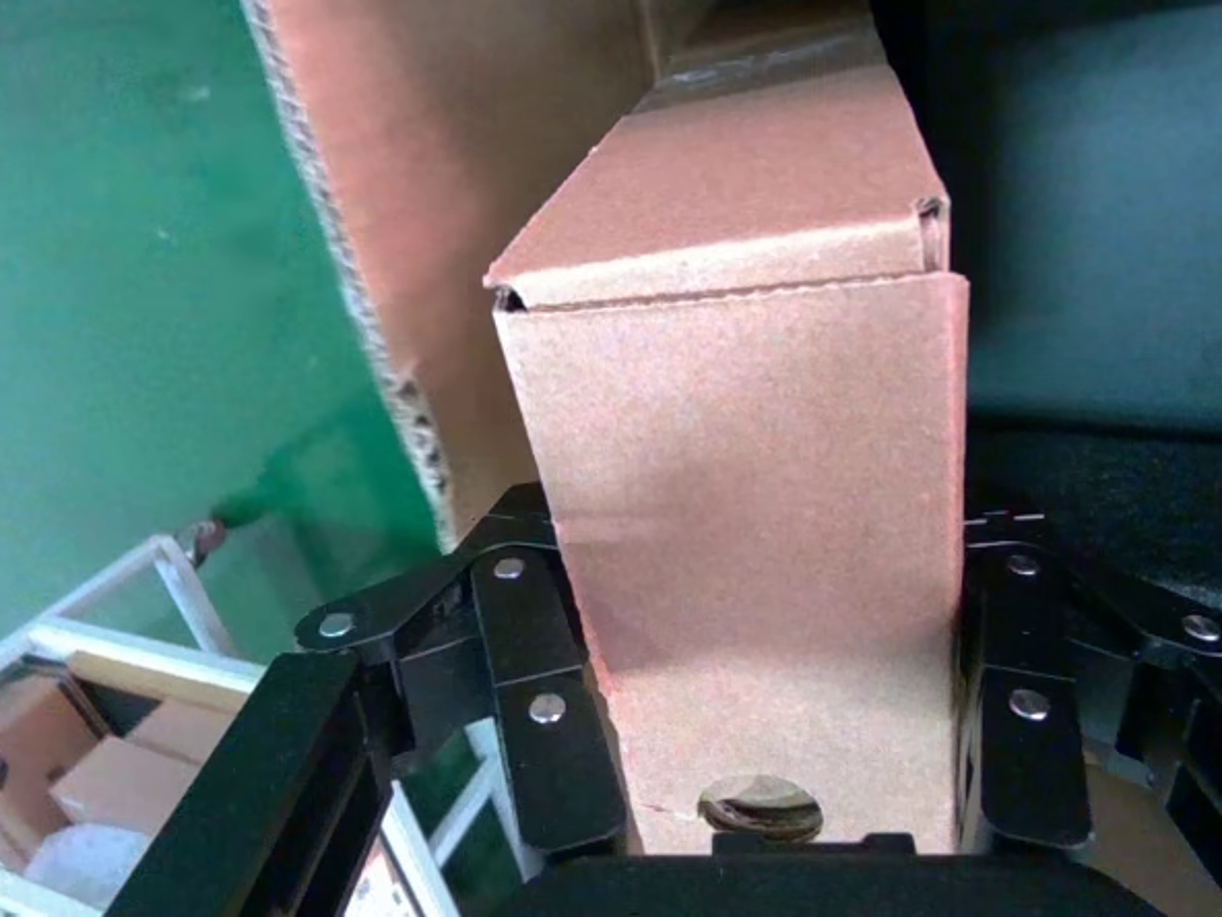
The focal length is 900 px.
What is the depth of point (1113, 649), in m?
0.118
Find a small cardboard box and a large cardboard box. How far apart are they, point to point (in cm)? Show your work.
Small cardboard box: at (120, 792), depth ≈ 104.0 cm
Large cardboard box: at (729, 317), depth ≈ 10.5 cm
Offset in the image plane ≈ 80.0 cm
Depth offset = 104.0 - 10.5 = 93.5 cm
Straight-line distance = sqrt(offset in the image plane^2 + depth offset^2) = sqrt(80.0^2 + 93.5^2) = 123.1 cm
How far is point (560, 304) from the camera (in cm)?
10.8
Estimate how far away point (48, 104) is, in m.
1.136
